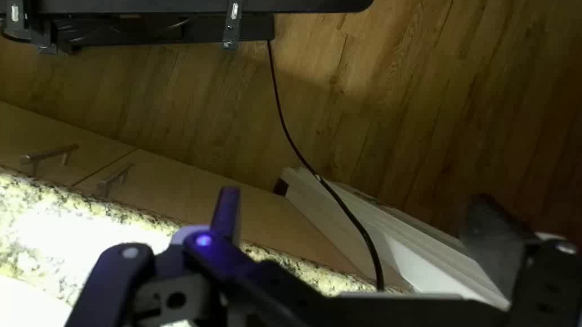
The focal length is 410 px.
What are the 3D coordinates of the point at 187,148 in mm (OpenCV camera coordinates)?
(-332, -47, 1311)

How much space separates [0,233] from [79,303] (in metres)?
0.387

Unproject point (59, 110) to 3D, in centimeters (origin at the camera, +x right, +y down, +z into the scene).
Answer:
(-70.0, -16.0, 122.4)

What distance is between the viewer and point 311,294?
88mm

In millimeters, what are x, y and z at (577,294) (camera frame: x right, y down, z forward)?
(62, 28, 91)

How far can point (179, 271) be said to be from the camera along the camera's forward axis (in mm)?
111

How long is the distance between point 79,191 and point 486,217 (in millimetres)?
393

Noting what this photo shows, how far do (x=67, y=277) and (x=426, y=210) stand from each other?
136.4 cm

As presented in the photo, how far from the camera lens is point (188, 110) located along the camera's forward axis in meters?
1.299

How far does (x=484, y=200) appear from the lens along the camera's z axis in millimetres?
150

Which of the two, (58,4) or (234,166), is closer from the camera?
(58,4)

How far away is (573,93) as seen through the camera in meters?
1.645

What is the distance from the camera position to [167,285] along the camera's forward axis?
0.360 ft

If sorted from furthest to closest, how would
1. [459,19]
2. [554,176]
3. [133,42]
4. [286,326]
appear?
[554,176] → [459,19] → [133,42] → [286,326]

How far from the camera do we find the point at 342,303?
84 mm

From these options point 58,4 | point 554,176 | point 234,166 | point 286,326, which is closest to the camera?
point 286,326

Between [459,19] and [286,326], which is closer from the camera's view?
[286,326]

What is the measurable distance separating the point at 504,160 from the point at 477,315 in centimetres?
171.0

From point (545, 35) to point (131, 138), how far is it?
1.550m

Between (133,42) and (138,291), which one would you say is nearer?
(138,291)

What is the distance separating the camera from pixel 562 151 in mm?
1669

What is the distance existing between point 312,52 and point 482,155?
30.12 inches

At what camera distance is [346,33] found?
1.410 metres
